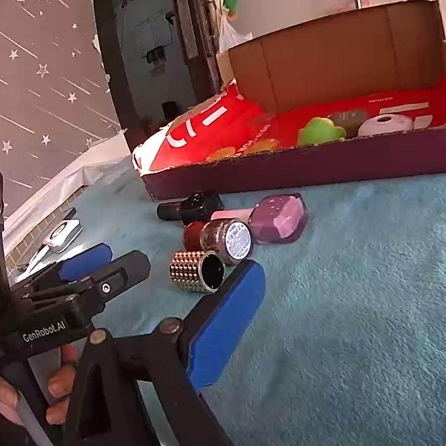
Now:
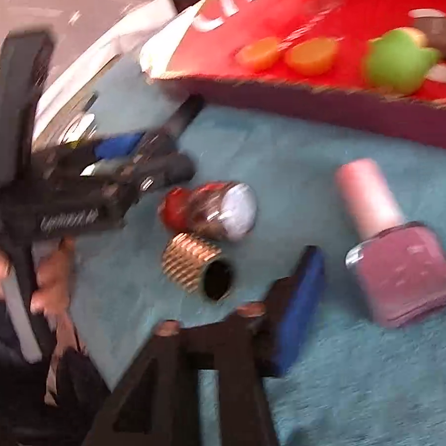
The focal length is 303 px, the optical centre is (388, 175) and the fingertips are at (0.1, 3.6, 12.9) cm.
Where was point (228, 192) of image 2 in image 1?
[229, 224]
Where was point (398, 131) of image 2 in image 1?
[325, 177]
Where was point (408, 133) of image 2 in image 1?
[332, 177]
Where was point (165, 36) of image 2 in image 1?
[147, 146]
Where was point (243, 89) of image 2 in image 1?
[218, 169]
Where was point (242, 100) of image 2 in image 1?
[216, 183]
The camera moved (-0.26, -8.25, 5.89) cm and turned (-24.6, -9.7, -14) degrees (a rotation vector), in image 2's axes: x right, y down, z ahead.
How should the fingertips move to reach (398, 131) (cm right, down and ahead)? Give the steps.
Match in image 1: (325, 177)
Lens distortion: small
Without the rotation = (325, 177) rotated by (24.6, 9.7, 14) degrees = (392, 30)
Disparity in y = 30 - 131 = -101 px
Pixels from centre = 30 - 175 = -145 px
Depth = (focal length · move down - pixels from centre · move ahead) / disparity = (303 · (-8.25) - (-145) · 5.89) / (-101) = (-2499.75 - (-854.05)) / (-101) = -1645.7 / (-101) = 16.3 cm
Right of the camera = (x - centre x) · depth / focal length = (398 - 388) · 16.3 / 303 = 0.5 cm
Down from the camera = (y - centre y) · depth / focal length = (131 - 175) · 16.3 / 303 = -2.4 cm
From the fingertips = (right, down, depth) - fingertips = (0.5, -2.4, 16.3) - (0.1, 3.6, 12.9) = (0.4, -6.0, 3.4) cm
Between the fingers? no
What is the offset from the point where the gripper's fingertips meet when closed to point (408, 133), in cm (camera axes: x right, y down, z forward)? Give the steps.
Match in image 1: (332, 177)
Lens distortion: small
Without the rotation = (332, 177) rotated by (24.6, 9.7, 14) degrees = (399, 32)
Disparity in y = 32 - 133 = -101 px
Pixels from centre = 32 - 175 = -143 px
Depth = (focal length · move down - pixels from centre · move ahead) / disparity = (303 · (-8.25) - (-143) · 5.89) / (-101) = (-2499.75 - (-842.27)) / (-101) = -1657.48 / (-101) = 16.4 cm
Right of the camera = (x - centre x) · depth / focal length = (408 - 388) · 16.4 / 303 = 1.1 cm
Down from the camera = (y - centre y) · depth / focal length = (133 - 175) · 16.4 / 303 = -2.3 cm
From the fingertips = (right, down, depth) - fingertips = (1.1, -2.3, 16.4) - (0.1, 3.6, 12.9) = (1.0, -5.9, 3.5) cm
Between the fingers? no
